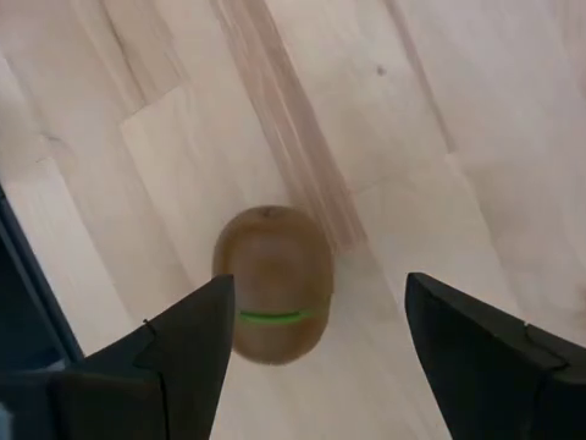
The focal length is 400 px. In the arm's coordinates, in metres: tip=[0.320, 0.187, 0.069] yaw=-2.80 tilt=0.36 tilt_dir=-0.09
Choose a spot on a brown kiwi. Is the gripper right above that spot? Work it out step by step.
Brown kiwi: at (272, 249)
Where the gripper would land: (358, 230)
Error right in the picture ≈ -0.027 m
Error up in the picture ≈ 0.000 m
Picture right, in the arm's axes = (cos(yaw), sin(yaw)) = (cos(-2.80), sin(-2.80)) = (-0.942, -0.335)
Picture up, in the arm's axes = (-sin(yaw), cos(yaw)) = (0.335, -0.942)
Move = error right * picture right + error up * picture up = -0.027 * (-0.942, -0.335) + 0.000 * (0.335, -0.942) = (0.025, 0.009) m
New position = tip + move = (0.320, 0.187) + (0.025, 0.009) = (0.345, 0.196) m
Length of the move = sqrt(0.025^2 + 0.009^2) = 0.027 m
Lined up (within 0.02 m)? 0.027 >= 0.02, so no
